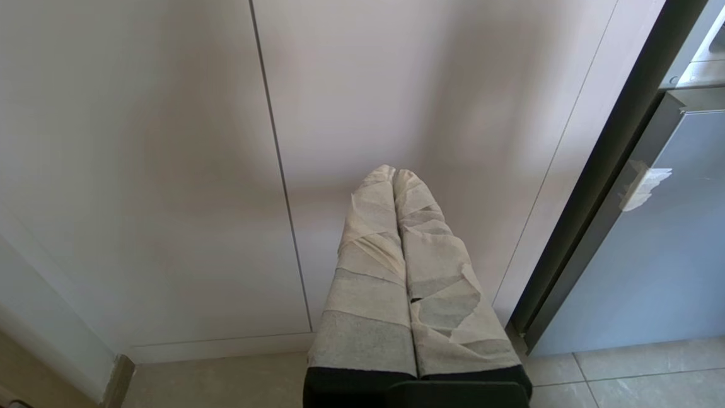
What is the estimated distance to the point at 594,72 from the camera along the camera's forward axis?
609 millimetres

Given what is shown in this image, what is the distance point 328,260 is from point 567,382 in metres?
0.753

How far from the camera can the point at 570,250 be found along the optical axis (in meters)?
0.877

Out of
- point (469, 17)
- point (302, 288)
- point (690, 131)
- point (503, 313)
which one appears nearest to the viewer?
point (469, 17)

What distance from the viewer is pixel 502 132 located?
66.6 centimetres

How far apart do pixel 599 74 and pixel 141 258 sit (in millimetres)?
835

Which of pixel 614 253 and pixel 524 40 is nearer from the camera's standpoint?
pixel 524 40

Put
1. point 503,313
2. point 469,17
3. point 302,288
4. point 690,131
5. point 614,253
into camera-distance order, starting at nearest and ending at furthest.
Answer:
point 469,17, point 690,131, point 614,253, point 302,288, point 503,313

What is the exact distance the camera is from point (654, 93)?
62.4 centimetres

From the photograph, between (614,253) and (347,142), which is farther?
(614,253)

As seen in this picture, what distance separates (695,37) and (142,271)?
3.208ft

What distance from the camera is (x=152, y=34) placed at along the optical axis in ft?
1.623

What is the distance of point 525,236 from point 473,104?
0.377m

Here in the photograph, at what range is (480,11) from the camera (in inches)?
20.55

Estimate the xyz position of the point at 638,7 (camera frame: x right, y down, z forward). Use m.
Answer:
(0.360, -0.256, 0.547)

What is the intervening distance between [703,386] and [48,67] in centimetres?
155.4

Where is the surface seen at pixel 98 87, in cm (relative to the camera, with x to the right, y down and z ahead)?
(-34.4, -15.1, 53.2)

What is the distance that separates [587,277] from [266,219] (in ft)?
2.150

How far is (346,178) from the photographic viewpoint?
697 millimetres

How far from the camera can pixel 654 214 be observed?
0.727 metres

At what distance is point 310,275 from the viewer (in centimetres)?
88.1

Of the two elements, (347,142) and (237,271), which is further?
(237,271)

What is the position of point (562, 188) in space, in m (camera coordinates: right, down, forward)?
(0.372, -0.030, 0.782)
